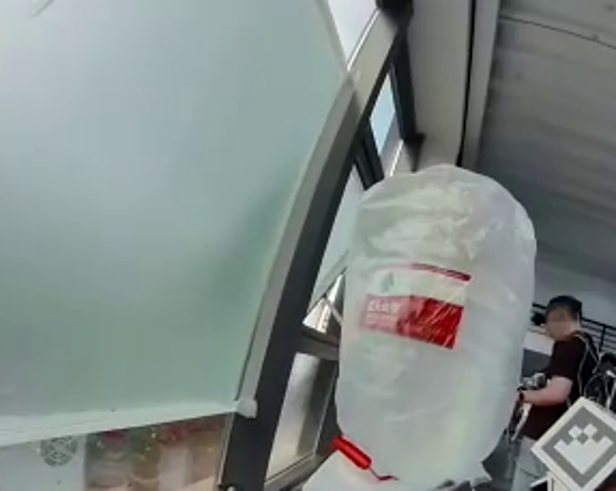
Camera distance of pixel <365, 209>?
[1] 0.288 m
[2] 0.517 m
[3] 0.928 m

[2]

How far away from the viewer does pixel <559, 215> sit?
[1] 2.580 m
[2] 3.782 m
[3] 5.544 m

[1]

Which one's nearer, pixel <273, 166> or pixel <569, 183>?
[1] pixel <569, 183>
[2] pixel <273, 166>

[2]

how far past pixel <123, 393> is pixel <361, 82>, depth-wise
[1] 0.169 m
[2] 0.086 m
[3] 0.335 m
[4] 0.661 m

[4]

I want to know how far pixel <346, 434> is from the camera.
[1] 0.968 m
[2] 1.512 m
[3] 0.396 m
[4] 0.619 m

[3]

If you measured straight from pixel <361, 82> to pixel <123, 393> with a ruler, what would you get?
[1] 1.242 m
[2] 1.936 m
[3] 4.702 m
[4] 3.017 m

[1]

